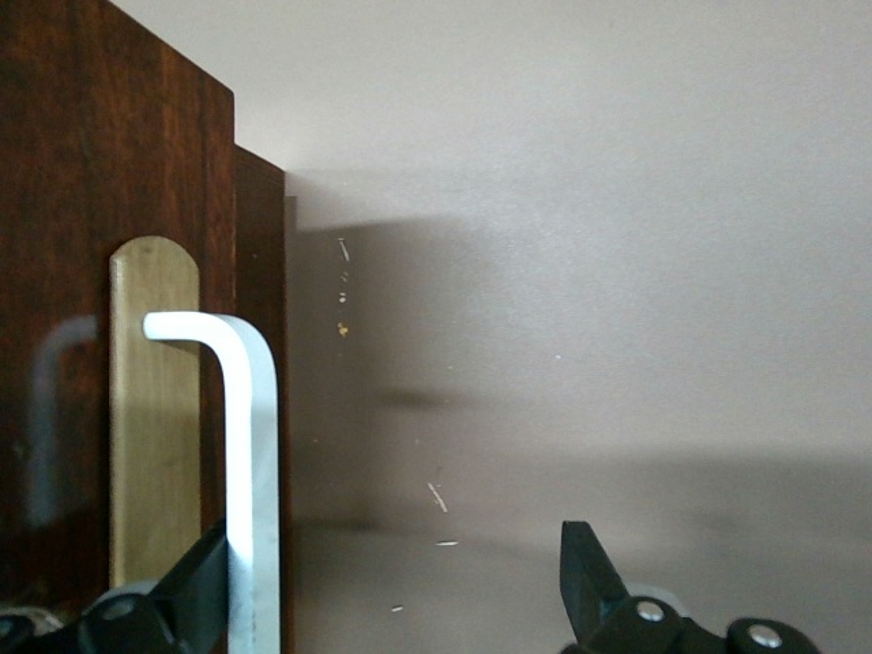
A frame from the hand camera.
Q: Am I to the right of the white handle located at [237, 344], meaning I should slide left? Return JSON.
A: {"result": true}
